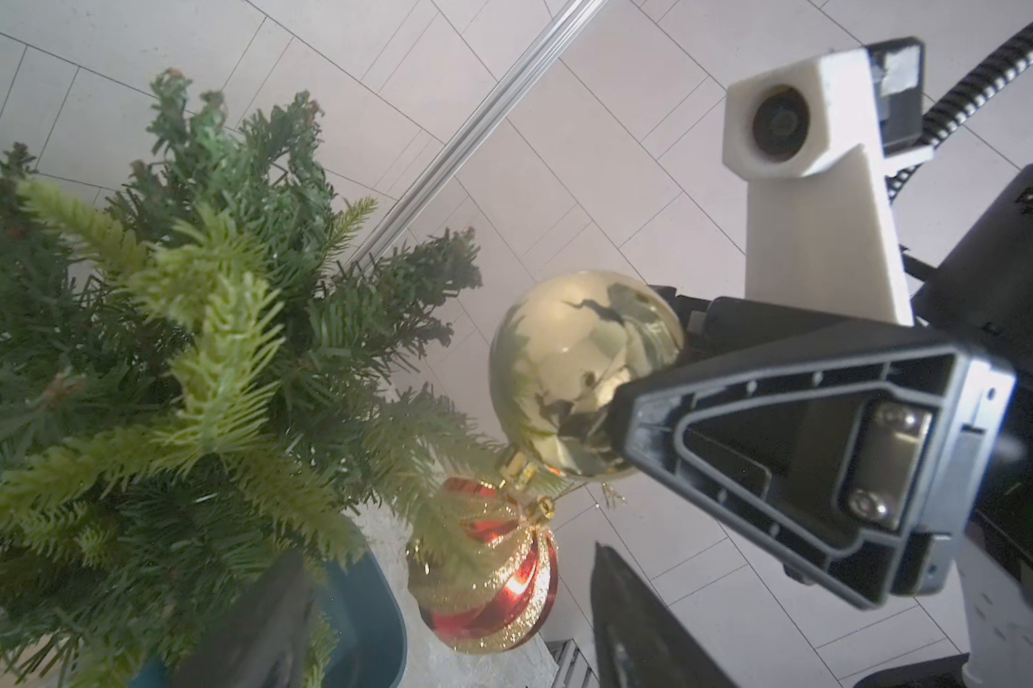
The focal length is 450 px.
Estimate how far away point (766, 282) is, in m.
0.17
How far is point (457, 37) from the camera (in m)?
0.62
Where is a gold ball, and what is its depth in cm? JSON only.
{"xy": [589, 333], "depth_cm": 12.7}
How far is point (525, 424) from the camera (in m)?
0.13
